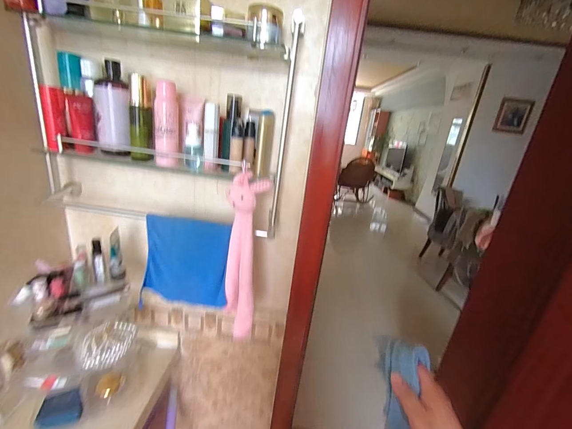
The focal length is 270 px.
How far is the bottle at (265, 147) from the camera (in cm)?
56.5
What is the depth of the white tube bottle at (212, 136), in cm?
52.4
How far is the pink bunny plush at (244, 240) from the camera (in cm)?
54.4
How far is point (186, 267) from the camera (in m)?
0.593
